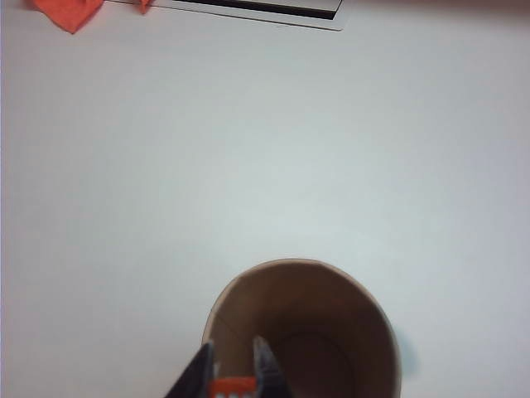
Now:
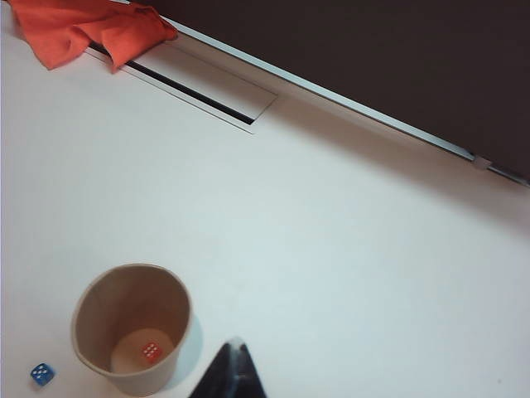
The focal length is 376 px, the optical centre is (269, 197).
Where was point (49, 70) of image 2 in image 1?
[72, 33]
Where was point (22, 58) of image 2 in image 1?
[41, 31]
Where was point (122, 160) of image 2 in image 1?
[189, 115]
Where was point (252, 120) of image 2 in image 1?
[333, 13]
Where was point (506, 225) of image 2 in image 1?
out of view
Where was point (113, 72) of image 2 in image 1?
[143, 12]
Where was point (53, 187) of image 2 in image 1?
[121, 172]
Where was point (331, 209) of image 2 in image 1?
[492, 99]
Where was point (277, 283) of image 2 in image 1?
[453, 224]
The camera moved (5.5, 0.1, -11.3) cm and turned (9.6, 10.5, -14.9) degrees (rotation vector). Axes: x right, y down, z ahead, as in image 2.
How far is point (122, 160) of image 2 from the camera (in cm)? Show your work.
In image 1: (189, 115)
Lens distortion: small
Without the rotation = (189, 115) rotated by (-9.6, -10.5, 14.9) degrees = (134, 149)
Disparity in x = 134 - 122 = 12 px
Pixels from centre = 134 - 269 = -135 px
Depth = (focal length · move right - pixels from centre · move ahead) / disparity = (376 · 5.5 - (-135) · (-11.3)) / 12 = (2068 - 1525.5) / 12 = 542.5 / 12 = 45.2 cm
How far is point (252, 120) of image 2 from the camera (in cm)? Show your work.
In image 1: (333, 13)
Lens distortion: small
Without the rotation = (333, 13) rotated by (-9.6, -10.5, 14.9) degrees = (296, 100)
Disparity in x = 296 - 252 = 44 px
Pixels from centre = 296 - 269 = 27 px
Depth = (focal length · move right - pixels from centre · move ahead) / disparity = (376 · 5.5 - 27 · (-11.3)) / 44 = (2068 - (-305.1)) / 44 = 2373.1 / 44 = 53.9 cm
